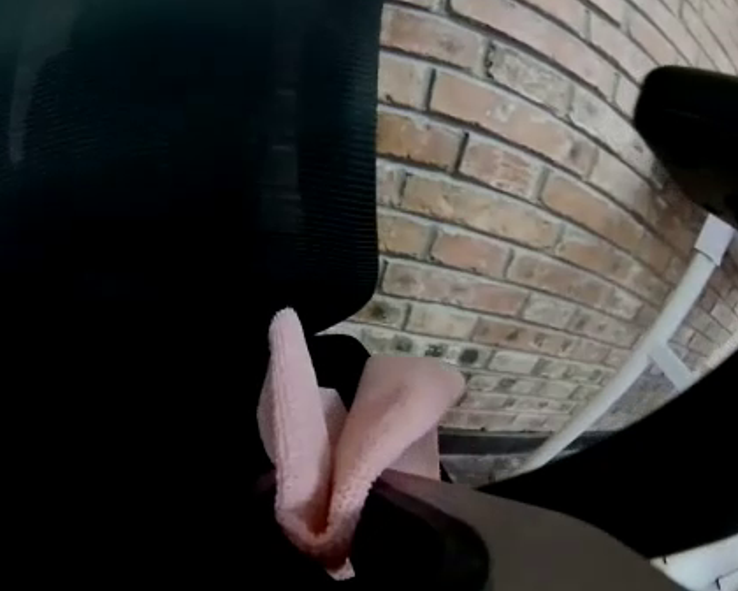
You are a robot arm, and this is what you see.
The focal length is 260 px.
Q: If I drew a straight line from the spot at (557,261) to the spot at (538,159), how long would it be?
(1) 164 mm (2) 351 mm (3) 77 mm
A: (1) 164 mm
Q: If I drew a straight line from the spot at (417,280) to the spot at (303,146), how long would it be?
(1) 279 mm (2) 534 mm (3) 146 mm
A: (1) 279 mm
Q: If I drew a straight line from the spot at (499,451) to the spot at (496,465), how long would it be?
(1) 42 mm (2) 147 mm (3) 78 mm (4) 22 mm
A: (1) 42 mm
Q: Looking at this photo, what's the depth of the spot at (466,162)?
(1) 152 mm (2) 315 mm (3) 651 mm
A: (2) 315 mm
